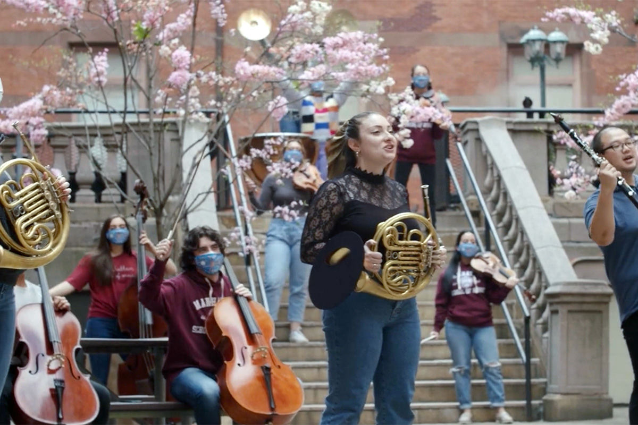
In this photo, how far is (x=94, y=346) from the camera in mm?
8562

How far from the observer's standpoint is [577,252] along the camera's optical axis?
1459cm

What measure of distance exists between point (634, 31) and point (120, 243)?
1342 centimetres

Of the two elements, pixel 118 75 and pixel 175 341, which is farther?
pixel 118 75

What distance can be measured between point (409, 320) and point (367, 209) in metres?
0.58

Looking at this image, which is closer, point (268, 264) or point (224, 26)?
point (268, 264)

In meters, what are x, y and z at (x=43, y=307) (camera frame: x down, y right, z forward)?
(0.60, -1.75, 8.34)

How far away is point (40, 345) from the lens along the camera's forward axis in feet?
26.9

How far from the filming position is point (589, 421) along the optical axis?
11281 mm

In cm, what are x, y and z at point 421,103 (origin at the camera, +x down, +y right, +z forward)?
(-111, 104, 1336)

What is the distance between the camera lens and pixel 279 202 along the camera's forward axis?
12570mm

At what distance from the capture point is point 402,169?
13477mm

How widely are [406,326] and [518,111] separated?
10.1 metres

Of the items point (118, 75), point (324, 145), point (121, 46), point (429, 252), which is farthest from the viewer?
point (118, 75)

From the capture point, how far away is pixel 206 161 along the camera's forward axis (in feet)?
46.8

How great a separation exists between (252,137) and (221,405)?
16.5ft

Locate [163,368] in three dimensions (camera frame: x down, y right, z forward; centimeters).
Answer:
(102, -101, 856)

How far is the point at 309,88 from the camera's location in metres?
13.7

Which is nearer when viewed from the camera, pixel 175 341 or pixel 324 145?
pixel 175 341

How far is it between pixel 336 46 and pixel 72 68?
2.87 m

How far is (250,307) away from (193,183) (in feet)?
17.5

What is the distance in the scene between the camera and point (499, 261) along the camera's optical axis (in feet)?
40.3

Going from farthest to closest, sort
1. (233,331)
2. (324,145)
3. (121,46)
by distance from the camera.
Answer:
(324,145) → (121,46) → (233,331)
